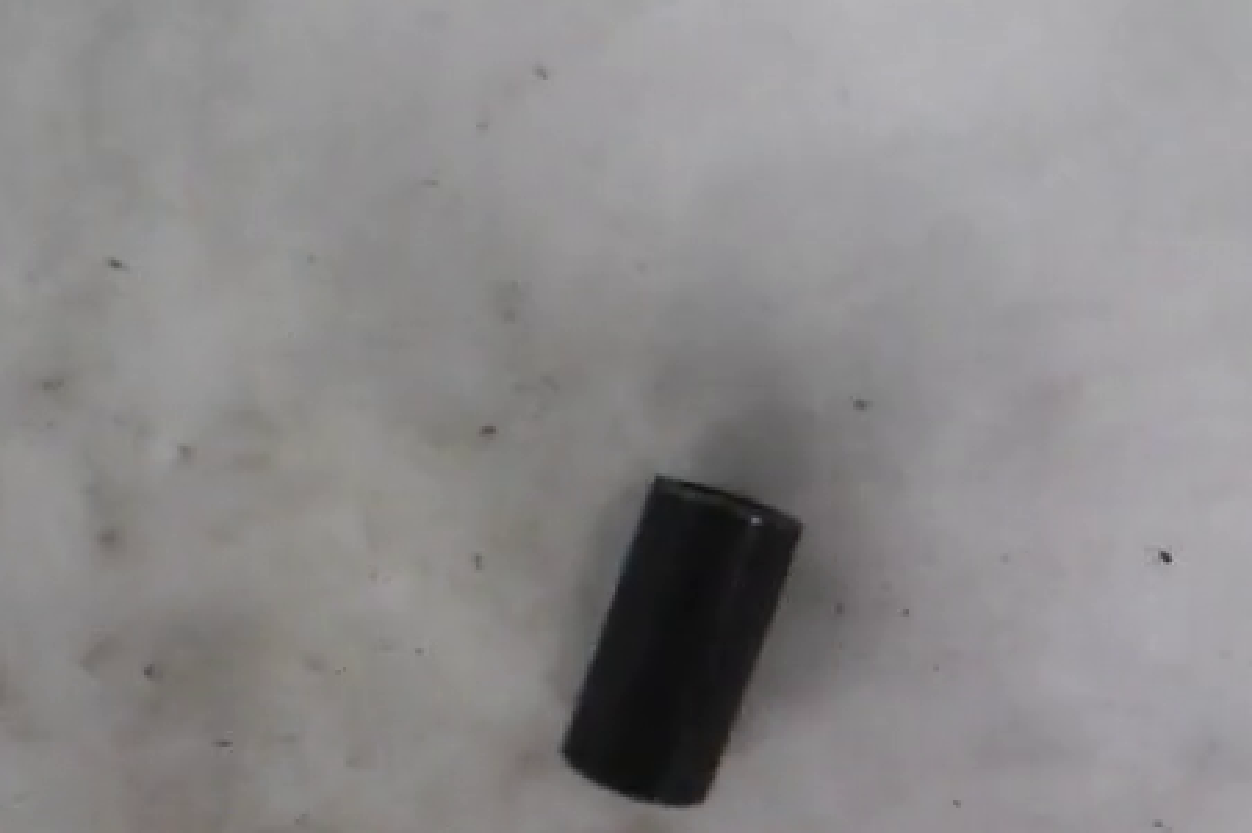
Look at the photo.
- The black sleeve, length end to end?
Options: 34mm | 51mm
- 34mm
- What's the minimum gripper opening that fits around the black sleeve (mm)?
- 17mm
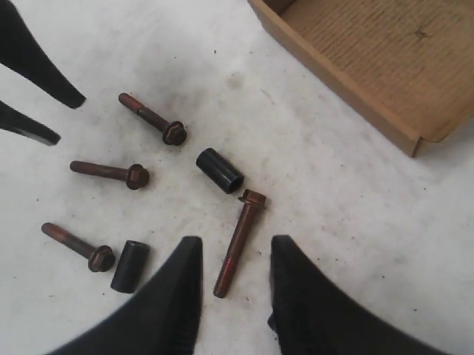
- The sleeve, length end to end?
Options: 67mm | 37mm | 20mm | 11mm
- 37mm
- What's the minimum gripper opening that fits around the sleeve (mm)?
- 17mm
